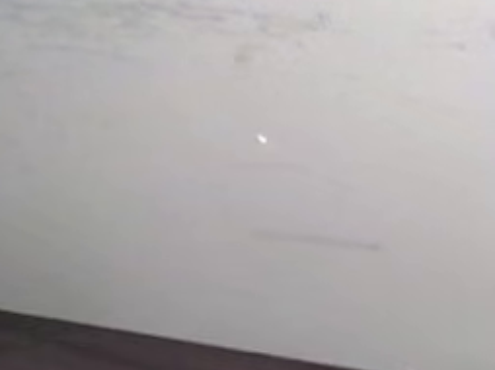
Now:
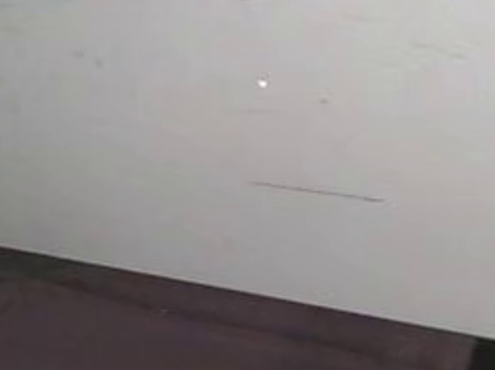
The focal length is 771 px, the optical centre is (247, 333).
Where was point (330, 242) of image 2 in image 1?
[334, 289]
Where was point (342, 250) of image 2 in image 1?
[345, 296]
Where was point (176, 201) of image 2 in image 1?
[183, 253]
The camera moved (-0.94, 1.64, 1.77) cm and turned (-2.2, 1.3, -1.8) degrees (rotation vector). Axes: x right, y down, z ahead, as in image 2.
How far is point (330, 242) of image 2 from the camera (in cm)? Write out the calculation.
Match in image 1: (334, 289)
Lens distortion: small
Corrected for the turn = (334, 289) rotated by (2.2, -1.3, 1.8) degrees = (318, 262)
Shift in y = 262 - 242 = 20 px
Pixels from centre = 262 - 333 = -71 px
Depth = (focal length * move down - pixels from centre * move ahead) / shift = (771 * 1.64 - (-71) * 1.77) / 20 = (1264.44 - (-125.67)) / 20 = 1390.11 / 20 = 69.5 cm
